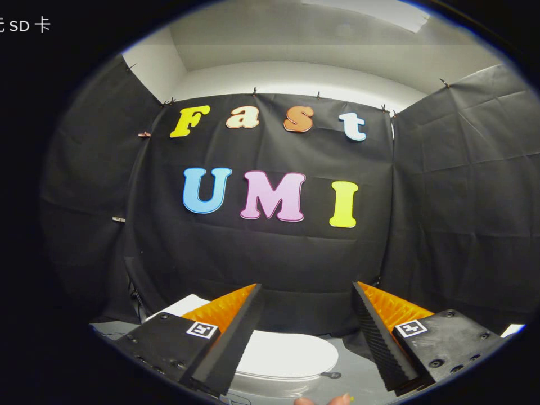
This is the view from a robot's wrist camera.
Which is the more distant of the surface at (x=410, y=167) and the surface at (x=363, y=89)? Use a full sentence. Of the surface at (x=410, y=167) and the surface at (x=363, y=89), the more remote from the camera is the surface at (x=363, y=89).
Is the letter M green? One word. No
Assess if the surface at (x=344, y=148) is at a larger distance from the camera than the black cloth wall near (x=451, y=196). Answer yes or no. Yes.
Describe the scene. A fisheye view shows black cloth hung around the walls, with colorful letters spelling "Fast UMI" on it. In the foreground are two black and orange gripper jaws with square markers, and a white rounded object sits between them.
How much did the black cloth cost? Can't tell from the photo.
